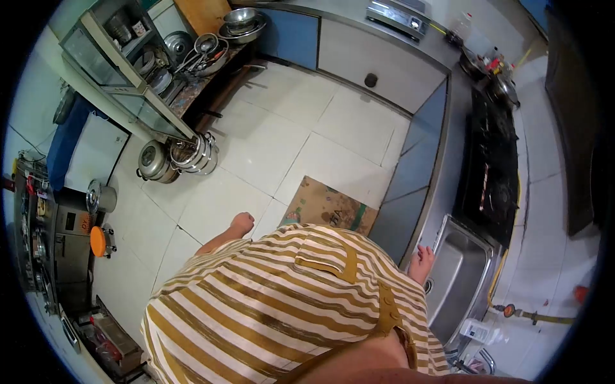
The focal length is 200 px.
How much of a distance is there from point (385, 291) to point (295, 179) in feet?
4.043

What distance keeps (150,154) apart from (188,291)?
1.470 metres

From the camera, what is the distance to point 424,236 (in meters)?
0.607

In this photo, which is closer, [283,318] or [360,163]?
[283,318]

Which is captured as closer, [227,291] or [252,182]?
[227,291]

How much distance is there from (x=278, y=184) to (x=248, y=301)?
1294 millimetres

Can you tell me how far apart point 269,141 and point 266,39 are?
911mm

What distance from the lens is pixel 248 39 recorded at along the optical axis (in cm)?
115.2

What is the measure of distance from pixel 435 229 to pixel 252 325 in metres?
0.726

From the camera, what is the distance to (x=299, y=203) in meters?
1.363

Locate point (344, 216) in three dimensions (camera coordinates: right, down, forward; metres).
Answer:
(0.278, 0.244, 1.354)

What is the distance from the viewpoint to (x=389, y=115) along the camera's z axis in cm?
155.6

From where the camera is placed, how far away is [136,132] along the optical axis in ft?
3.411

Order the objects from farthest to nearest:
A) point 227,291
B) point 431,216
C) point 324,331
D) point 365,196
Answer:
point 365,196 → point 431,216 → point 227,291 → point 324,331

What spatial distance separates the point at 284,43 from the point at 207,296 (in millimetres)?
1812

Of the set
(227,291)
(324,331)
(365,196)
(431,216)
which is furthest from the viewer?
(365,196)

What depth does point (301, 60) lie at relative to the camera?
4.971 feet

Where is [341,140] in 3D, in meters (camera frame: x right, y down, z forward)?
(0.287, -0.321, 1.506)

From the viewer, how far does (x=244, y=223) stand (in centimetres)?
59.2

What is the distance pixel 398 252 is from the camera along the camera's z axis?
0.686 m

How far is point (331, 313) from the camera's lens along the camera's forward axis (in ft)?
0.493

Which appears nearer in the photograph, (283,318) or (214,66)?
(283,318)

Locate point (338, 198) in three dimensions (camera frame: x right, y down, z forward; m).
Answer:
(0.235, 0.121, 1.371)
